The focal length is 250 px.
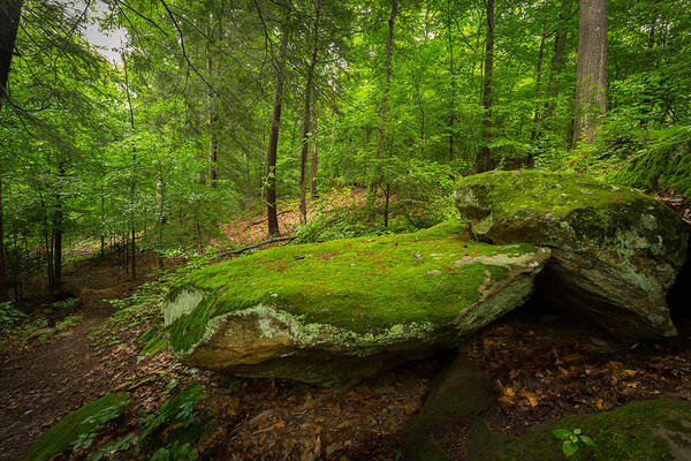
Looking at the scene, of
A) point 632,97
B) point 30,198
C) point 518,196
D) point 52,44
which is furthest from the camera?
point 30,198

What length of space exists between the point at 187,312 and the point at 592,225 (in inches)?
175

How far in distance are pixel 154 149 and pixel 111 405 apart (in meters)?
7.94

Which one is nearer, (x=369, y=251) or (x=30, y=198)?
(x=369, y=251)

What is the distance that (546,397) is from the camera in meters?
2.18

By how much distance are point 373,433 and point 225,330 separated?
180 centimetres

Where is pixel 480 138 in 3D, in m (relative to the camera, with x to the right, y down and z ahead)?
(4.82, -3.26, 9.00)

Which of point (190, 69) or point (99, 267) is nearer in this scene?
point (190, 69)

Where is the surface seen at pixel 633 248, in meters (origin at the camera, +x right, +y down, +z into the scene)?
(2.69, 0.17, 2.36)

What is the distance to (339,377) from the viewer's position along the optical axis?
2945mm

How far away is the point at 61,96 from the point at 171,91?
70.1 inches

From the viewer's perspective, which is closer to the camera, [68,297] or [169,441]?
[169,441]

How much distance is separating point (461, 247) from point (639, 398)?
1.82 m

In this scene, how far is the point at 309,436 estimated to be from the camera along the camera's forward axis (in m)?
2.57

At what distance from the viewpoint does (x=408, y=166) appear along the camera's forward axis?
4816mm

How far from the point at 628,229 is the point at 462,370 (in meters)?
2.11

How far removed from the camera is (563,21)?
321 inches

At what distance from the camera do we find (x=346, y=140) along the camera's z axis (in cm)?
541

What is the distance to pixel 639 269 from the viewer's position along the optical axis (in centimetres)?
232

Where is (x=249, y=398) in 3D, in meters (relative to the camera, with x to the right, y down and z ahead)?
(-1.16, 2.03, 3.06)

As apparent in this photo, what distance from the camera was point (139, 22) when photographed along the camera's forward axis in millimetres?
5043

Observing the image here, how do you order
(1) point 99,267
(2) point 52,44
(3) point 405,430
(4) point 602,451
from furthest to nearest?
1. (1) point 99,267
2. (2) point 52,44
3. (3) point 405,430
4. (4) point 602,451

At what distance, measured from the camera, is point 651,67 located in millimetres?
8531
